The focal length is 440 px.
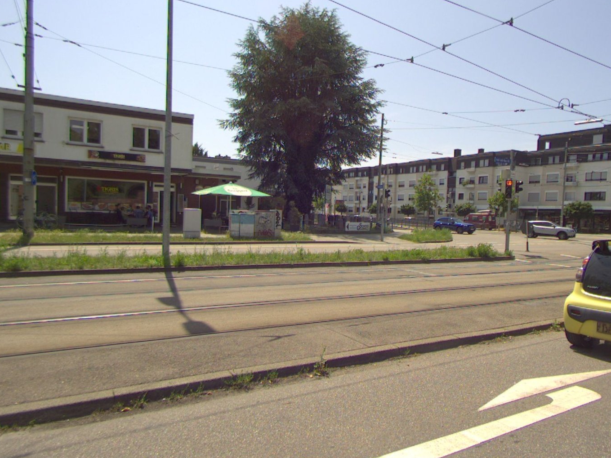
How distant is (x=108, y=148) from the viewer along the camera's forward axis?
25.5m

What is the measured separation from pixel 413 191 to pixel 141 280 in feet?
242

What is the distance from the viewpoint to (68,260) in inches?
385

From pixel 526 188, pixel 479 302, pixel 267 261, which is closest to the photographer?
pixel 479 302

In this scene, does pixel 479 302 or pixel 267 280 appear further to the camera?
pixel 267 280

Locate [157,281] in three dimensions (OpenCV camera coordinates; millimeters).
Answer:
(-2918, 987, 8796)

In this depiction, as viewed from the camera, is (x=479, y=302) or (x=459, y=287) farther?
(x=459, y=287)

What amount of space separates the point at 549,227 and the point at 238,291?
39.4 m

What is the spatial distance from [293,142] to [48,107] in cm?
1956

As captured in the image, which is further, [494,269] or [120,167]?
[120,167]

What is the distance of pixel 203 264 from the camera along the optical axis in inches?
426

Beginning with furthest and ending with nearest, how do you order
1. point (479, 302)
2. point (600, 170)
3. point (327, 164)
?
point (600, 170)
point (327, 164)
point (479, 302)

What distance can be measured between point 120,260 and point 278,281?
3.75 metres

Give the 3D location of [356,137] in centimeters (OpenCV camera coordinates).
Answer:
(408, -706, 3538)

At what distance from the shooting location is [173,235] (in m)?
21.5

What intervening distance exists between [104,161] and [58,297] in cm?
2050

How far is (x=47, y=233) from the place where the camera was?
60.8 ft

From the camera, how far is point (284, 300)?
24.8 feet

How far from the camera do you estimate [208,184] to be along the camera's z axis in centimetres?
2860

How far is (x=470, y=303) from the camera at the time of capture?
7.61 m

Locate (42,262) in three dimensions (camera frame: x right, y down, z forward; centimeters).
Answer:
(-555, 68, 950)

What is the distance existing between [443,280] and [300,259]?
3834 mm

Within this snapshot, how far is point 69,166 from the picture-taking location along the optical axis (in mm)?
26504
